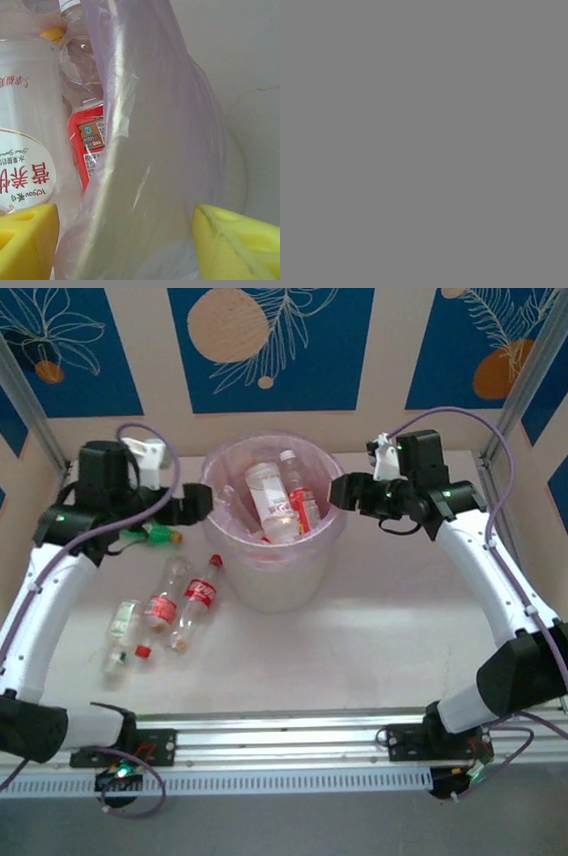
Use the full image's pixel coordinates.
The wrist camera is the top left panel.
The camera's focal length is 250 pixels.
The Euclidean distance from the gripper fingertips to the bin located at <136, 165> is 3.1cm.
